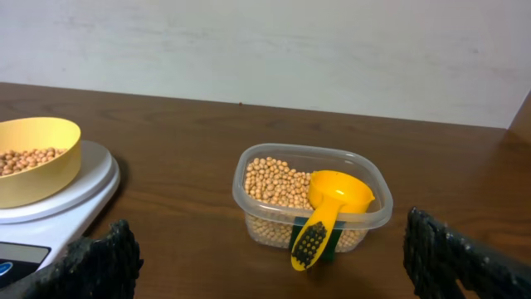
To be in line with the yellow scoop at pixel (x=340, y=193), the fingertips should slide 8.0 cm to the right.
The scale at pixel (x=41, y=225) lies to the gripper's left.
The along-axis distance from the fingertips to the yellow scoop at pixel (x=340, y=193) works out to 16.5 cm.
The camera is separated from the pale yellow bowl at pixel (x=41, y=133) by 31.9 cm.
